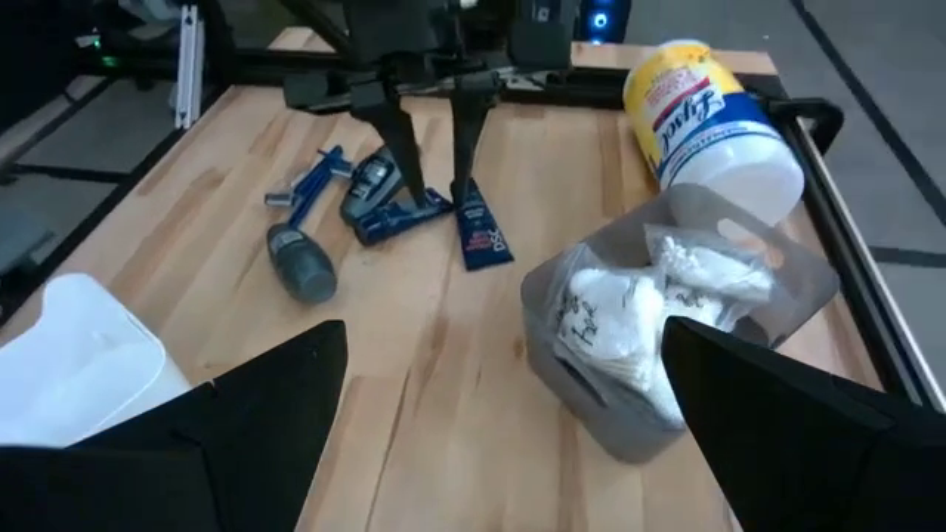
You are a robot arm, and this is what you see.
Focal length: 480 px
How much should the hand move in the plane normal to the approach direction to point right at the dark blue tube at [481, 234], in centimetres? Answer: 0.1 left, 8.1 down
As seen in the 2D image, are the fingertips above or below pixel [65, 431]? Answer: above
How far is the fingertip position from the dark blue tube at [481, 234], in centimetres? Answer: 35.5
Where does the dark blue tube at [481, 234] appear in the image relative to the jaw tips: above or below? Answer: above
